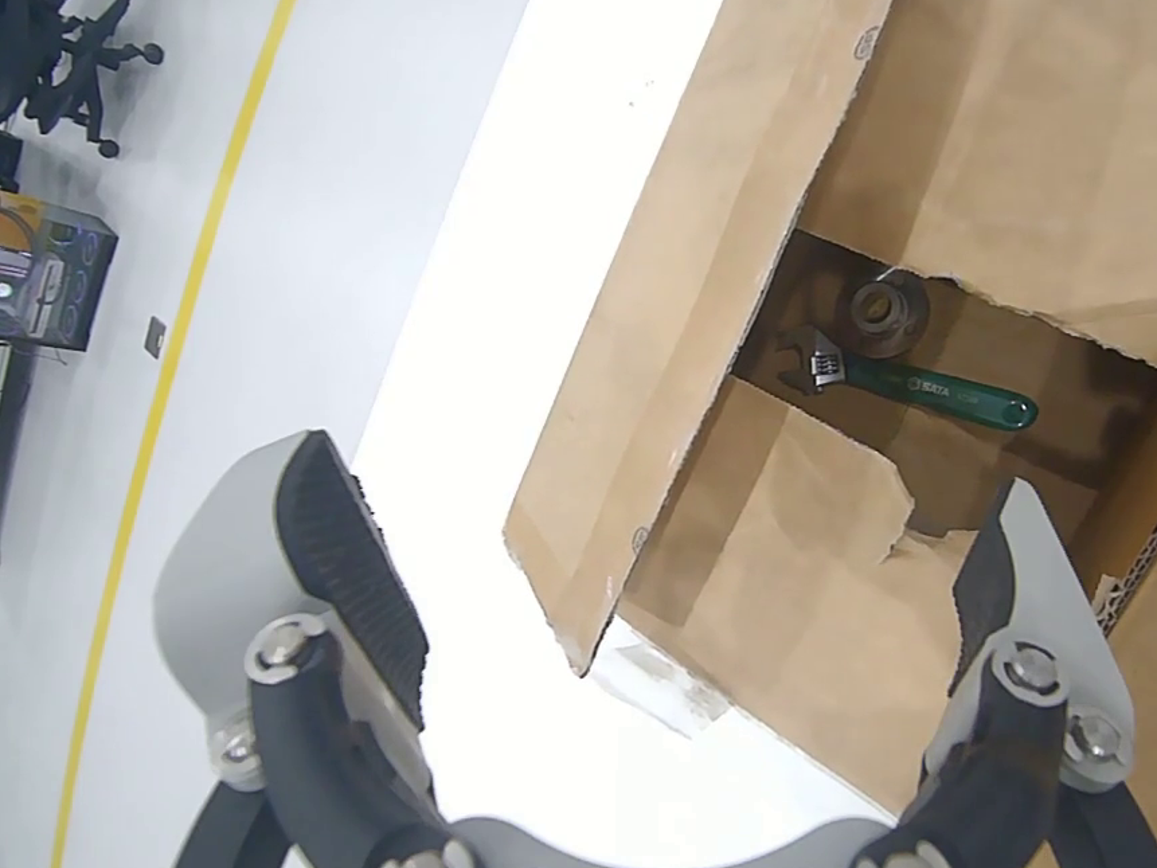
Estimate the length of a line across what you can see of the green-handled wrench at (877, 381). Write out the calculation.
True span: about 13.2 cm
Edge pixels: (798, 356), (1023, 429)
Span in pixels = sqrt((1023 - 798)^2 + (429 - 356)^2) = 237 px
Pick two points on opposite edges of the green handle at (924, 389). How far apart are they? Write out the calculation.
True span: about 10.7 cm
Edge pixels: (845, 370), (1036, 417)
Span in pixels = sqrt((1036 - 845)^2 + (417 - 370)^2) = 197 px
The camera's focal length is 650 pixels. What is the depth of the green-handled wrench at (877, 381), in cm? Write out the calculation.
Distance = focal length * true span / span in pixels = 650 * 13.2 / 237 = 36.2 cm
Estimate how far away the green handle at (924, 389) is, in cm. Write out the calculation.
Distance = focal length * true span / span in pixels = 650 * 10.7 / 197 = 35.3 cm
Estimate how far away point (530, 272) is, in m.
0.527
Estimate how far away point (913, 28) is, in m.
0.252
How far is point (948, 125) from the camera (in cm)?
25.0
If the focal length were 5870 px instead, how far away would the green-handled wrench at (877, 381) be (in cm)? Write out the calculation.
Distance = focal length * true span / span in pixels = 5870 * 13.2 / 237 = 326.9 cm
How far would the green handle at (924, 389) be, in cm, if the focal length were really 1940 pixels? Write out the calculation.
Distance = focal length * true span / span in pixels = 1940 * 10.7 / 197 = 105.4 cm
